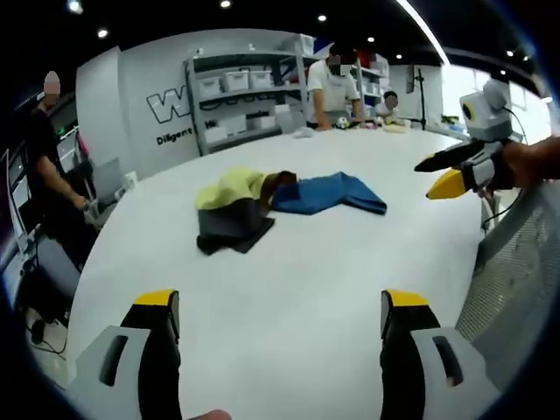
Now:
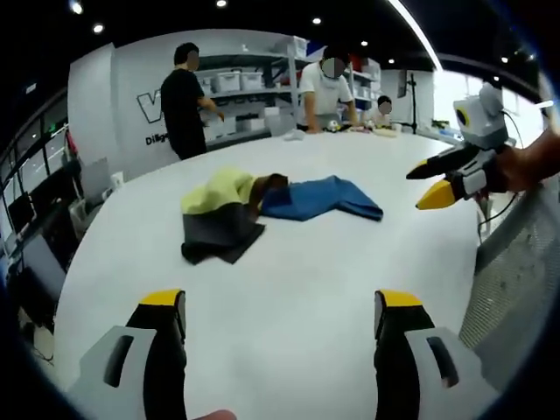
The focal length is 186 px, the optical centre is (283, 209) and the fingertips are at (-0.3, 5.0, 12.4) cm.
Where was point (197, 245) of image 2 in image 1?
[211, 237]
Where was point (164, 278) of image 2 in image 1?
[178, 270]
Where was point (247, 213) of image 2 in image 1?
[258, 207]
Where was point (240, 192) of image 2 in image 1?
[251, 189]
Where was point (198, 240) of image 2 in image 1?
[212, 232]
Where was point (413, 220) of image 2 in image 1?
[416, 216]
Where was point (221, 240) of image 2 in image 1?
[234, 232]
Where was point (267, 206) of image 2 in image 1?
[277, 201]
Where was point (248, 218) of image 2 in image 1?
[259, 213]
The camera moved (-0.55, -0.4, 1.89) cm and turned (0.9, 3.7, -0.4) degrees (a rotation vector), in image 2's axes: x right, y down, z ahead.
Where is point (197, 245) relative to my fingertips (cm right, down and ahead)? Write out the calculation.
Match in image 1: (211, 237)
Lens distortion: small
Corrected for the turn = (211, 237) rotated by (-0.9, -3.7, 0.4) degrees = (196, 240)
Shift in y = 240 − 245 = -5 px, too small to triangulate
Depth ≈ 23.7 cm
Right of the camera ≈ -12.1 cm
Down from the camera ≈ 5.0 cm
From the fingertips = (right, down, depth) − fingertips = (-12.1, 5.0, 23.7) − (-0.3, 5.0, 12.4) = (-11.8, 0.0, 11.3) cm
Would closing now pinch that exact spot? no
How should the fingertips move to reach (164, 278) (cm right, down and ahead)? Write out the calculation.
Match in image 1: (178, 270)
Lens distortion: too large to triangulate
Depth ≈ 20.2 cm
Right of the camera ≈ -16.2 cm
Down from the camera ≈ 9.4 cm
From the fingertips = (right, down, depth) − fingertips = (-16.2, 9.4, 20.2) − (-0.3, 5.0, 12.4) = (-15.9, 4.4, 7.8) cm
Would closing now pinch that exact spot? no
